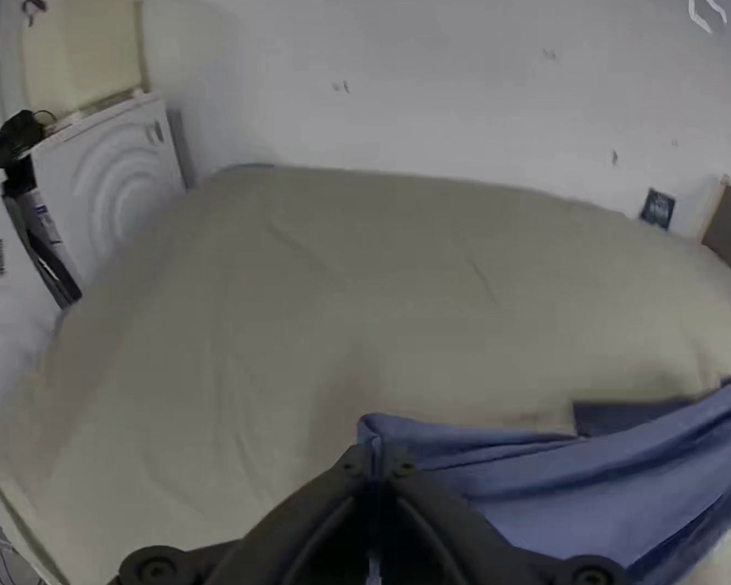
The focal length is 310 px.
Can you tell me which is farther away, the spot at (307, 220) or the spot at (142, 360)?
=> The spot at (307, 220).
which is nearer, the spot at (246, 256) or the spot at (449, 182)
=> The spot at (246, 256).
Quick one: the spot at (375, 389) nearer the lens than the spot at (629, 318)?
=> Yes.
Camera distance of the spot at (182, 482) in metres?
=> About 0.263 m.
